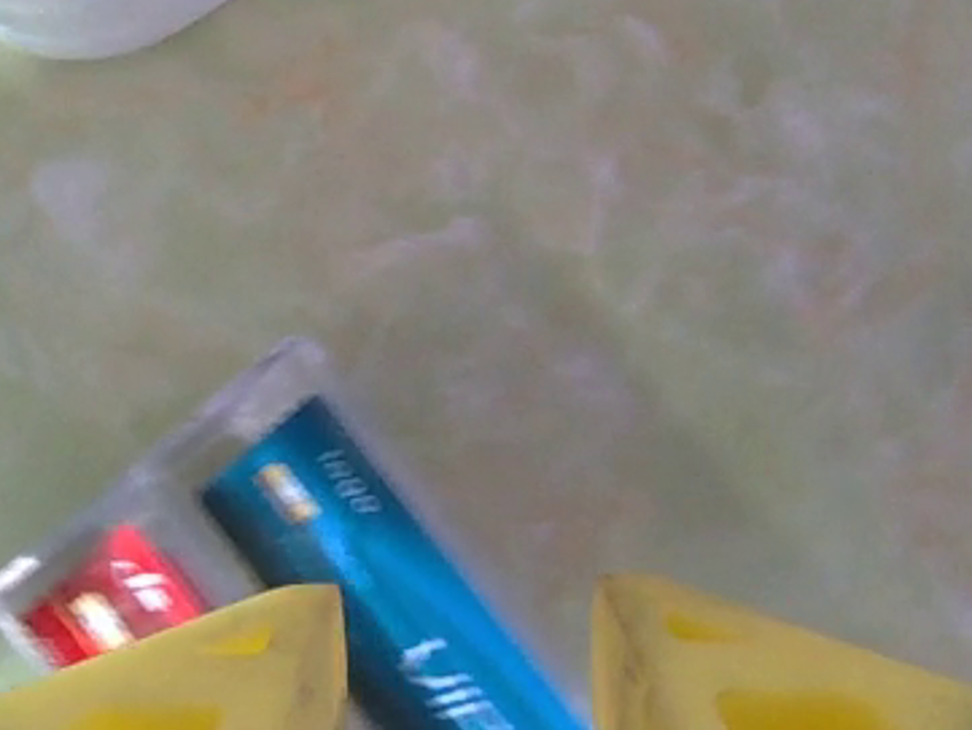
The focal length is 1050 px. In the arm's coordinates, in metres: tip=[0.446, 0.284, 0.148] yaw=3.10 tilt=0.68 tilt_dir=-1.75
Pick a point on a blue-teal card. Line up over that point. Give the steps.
Blue-teal card: at (389, 653)
Spot straight below the gripper: (415, 562)
Offset right in the image ≈ -0.004 m
Offset up in the image ≈ -0.014 m
Image right, in the arm's axes = (cos(yaw), sin(yaw)) = (cos(3.10), sin(3.10)) = (-0.999, 0.042)
Image up, in the arm's axes = (-sin(yaw), cos(yaw)) = (-0.042, -0.999)
Move = offset right × image right + offset up × image up = -0.004 × (-0.999, 0.042) + (-0.014) × (-0.042, -0.999) = (0.005, 0.014) m
Goal = tip + move = (0.446, 0.284) + (0.005, 0.014) = (0.451, 0.298) m
Distance to move = √(0.005² + 0.014²) = 0.015 m
Lined up before the move (within 0.02 m)? 0.015 < 0.02, so yes
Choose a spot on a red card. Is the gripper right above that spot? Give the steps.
Red card: at (106, 610)
Spot straight below the gripper: (415, 562)
Offset right in the image ≈ -0.053 m
Offset up in the image ≈ -0.008 m
Image right, in the arm's axes = (cos(yaw), sin(yaw)) = (cos(3.10), sin(3.10)) = (-0.999, 0.042)
Image up, in the arm's axes = (-sin(yaw), cos(yaw)) = (-0.042, -0.999)
Move = offset right × image right + offset up × image up = -0.053 × (-0.999, 0.042) + (-0.008) × (-0.042, -0.999) = (0.053, 0.006) m
Goal = tip + move = (0.446, 0.284) + (0.053, 0.006) = (0.499, 0.290) m
Distance to move = √(0.053² + 0.006²) = 0.053 m
Lined up (within 0.02 m)? 0.053 ≥ 0.02, so no
